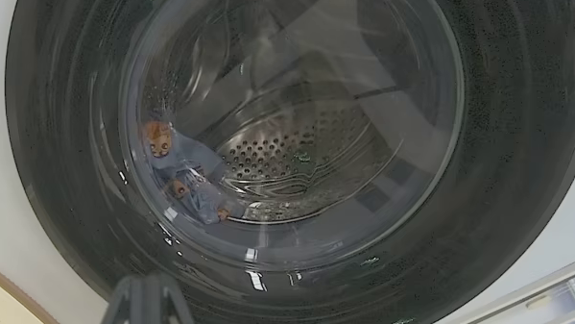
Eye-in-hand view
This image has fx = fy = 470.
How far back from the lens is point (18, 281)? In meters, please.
About 0.452 m
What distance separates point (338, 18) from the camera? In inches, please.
About 16.4 in
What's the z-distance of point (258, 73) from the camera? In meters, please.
About 0.446 m
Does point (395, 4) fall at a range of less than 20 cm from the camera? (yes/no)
No
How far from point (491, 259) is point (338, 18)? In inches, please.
About 9.5 in
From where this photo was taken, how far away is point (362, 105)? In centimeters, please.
About 45.4 cm
